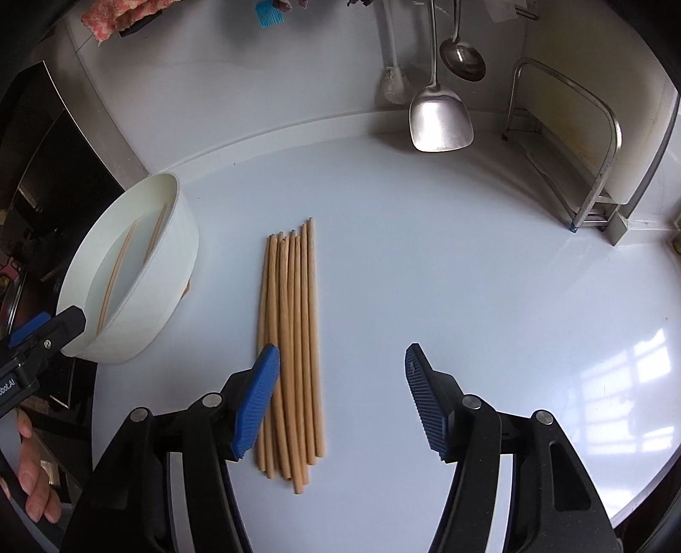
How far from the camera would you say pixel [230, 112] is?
Pixel [230, 112] sits about 32.3 cm away.

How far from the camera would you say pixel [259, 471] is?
Pixel [259, 471] sits about 16.6 cm away.

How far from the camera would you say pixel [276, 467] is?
Pixel [276, 467] sits about 16.6 cm away.

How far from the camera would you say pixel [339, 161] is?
Pixel [339, 161] sits about 34.3 cm away.

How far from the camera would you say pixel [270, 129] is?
Pixel [270, 129] sits about 36.1 cm away.

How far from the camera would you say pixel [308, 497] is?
Pixel [308, 497] sits about 15.2 cm away.

